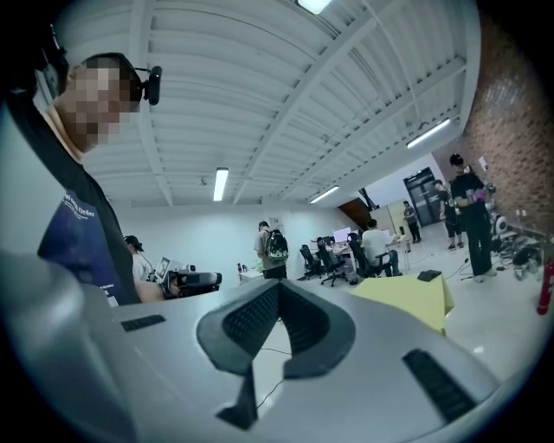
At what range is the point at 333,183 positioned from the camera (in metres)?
4.305

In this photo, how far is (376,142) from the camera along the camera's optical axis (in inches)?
94.08

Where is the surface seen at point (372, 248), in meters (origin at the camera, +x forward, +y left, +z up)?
(2.041, -1.688, -0.553)

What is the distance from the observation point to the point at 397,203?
444.6 cm

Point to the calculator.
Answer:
(428, 275)

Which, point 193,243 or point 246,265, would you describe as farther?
point 246,265

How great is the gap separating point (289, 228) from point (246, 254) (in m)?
1.668

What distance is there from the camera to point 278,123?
1557mm

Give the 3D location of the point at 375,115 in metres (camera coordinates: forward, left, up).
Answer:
(1.635, -1.694, 1.809)

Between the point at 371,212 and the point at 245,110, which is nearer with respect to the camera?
the point at 245,110

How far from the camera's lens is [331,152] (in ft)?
8.472

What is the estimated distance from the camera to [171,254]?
2645 millimetres

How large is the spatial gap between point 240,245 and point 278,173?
218.1 cm

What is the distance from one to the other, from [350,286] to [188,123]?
13.278 ft

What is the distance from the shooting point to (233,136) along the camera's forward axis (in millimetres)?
1791

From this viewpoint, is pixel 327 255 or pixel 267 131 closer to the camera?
pixel 267 131

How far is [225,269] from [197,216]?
159.3 centimetres

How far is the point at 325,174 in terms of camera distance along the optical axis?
3.611 meters
